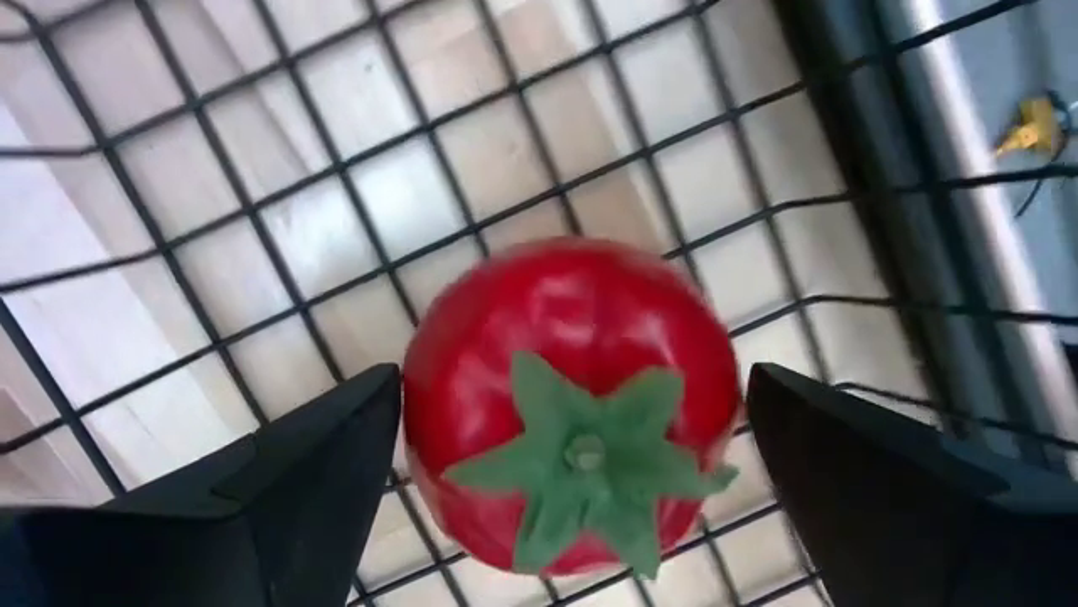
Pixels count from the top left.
How wide do my fingers need to spread to hold the tomato @ <575, 397> (m)?
Width-wise, the tomato @ <575, 397> comes in at 0.061 m.

depth from camera for the tomato @ <575, 397>
Answer in m.
The z-distance from the camera to the tomato @ <575, 397> is 0.090 m.

